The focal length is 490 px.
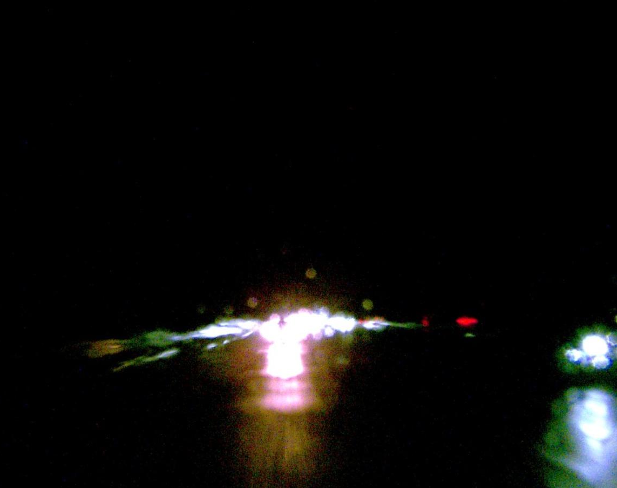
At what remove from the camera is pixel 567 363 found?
42.4ft

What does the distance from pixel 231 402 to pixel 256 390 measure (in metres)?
1.43

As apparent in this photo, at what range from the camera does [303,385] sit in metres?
12.0

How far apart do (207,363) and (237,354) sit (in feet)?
14.1

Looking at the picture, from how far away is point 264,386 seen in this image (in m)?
11.8

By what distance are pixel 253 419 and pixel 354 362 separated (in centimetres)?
995

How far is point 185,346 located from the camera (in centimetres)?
2713

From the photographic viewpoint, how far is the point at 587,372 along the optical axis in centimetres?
1300

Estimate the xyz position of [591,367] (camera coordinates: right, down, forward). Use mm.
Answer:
(7296, 3190, 12836)

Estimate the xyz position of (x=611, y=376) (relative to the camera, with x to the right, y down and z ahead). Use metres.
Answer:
(7.54, 3.30, 12.38)

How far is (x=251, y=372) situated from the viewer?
1469cm

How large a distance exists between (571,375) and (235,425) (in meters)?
9.38

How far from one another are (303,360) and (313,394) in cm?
837

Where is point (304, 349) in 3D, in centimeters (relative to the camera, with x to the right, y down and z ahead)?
(-25, 538, 2476)

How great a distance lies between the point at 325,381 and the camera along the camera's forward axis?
494 inches

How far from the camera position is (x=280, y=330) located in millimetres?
32692

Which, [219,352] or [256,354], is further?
[219,352]

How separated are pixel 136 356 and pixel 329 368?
9.23m

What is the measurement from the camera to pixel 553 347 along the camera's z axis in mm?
13117
